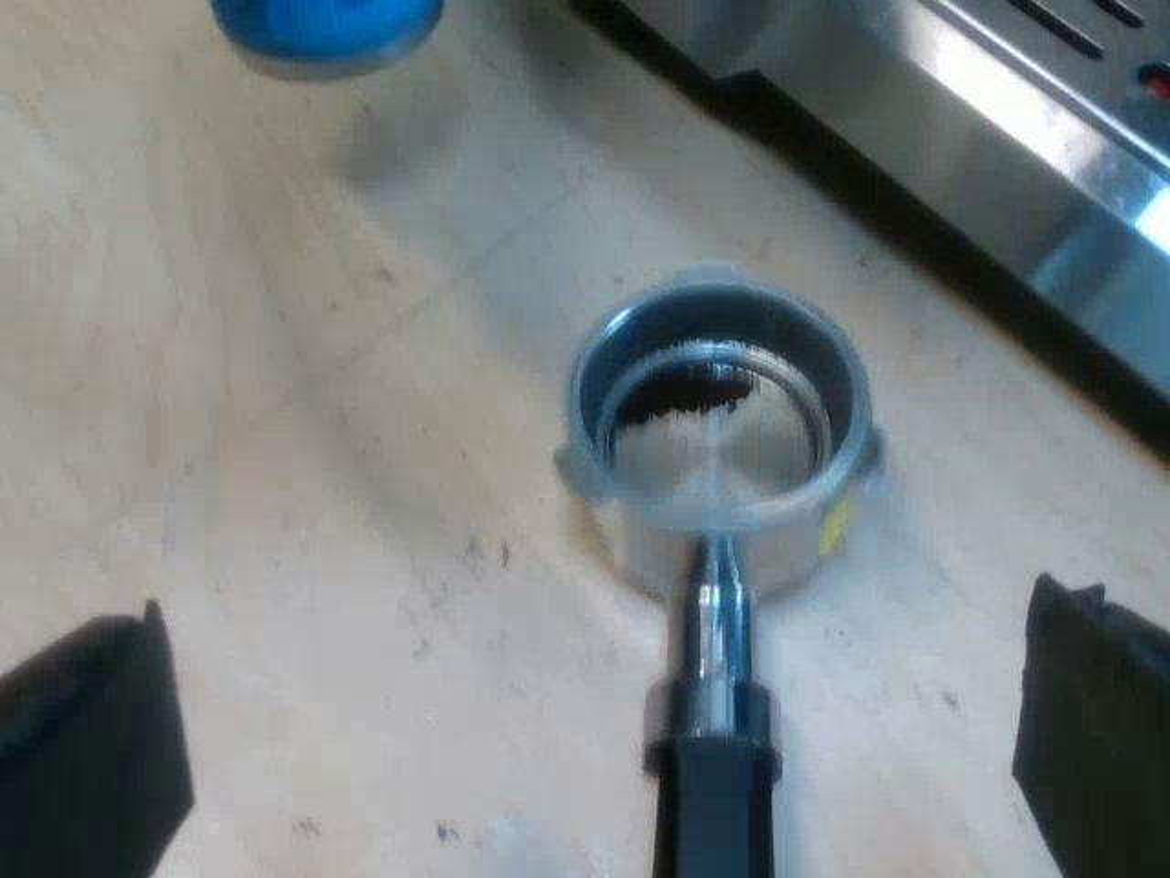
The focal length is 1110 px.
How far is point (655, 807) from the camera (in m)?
0.217
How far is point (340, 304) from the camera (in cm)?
26.8
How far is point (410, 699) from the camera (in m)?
0.225
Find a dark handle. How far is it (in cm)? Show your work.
Pixel: (713, 833)
Edges: (659, 807), (770, 807)
Apparent size = 770 − 659 = 111 px
Real size ≈ 1.9 cm
Depth = focal length × real size ÷ apparent size = 1110 × 1.9 ÷ 111 = 19.0 cm
